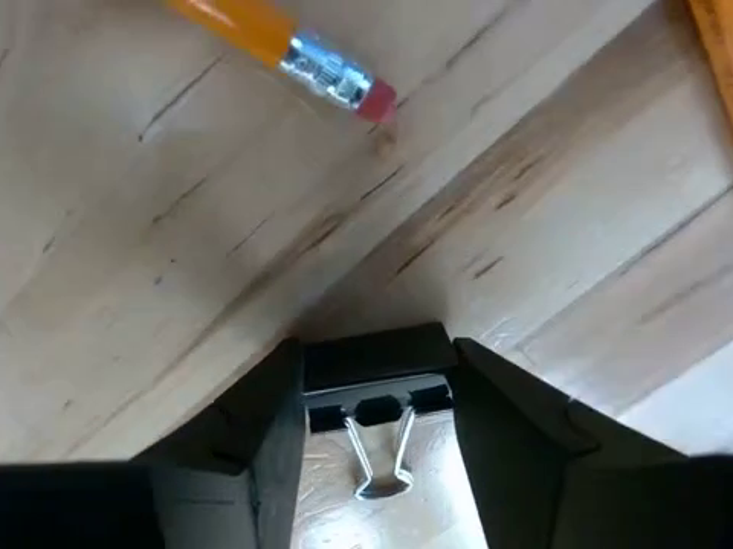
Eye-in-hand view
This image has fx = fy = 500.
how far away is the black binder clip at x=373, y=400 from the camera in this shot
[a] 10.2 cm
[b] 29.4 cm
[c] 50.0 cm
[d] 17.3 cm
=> a
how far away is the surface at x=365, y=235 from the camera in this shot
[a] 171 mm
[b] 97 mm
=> b
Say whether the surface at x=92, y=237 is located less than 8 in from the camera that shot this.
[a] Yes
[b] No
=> a
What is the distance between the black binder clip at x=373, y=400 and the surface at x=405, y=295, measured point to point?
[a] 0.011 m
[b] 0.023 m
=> b
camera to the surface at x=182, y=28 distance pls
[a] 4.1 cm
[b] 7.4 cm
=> b
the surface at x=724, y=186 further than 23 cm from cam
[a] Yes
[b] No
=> b
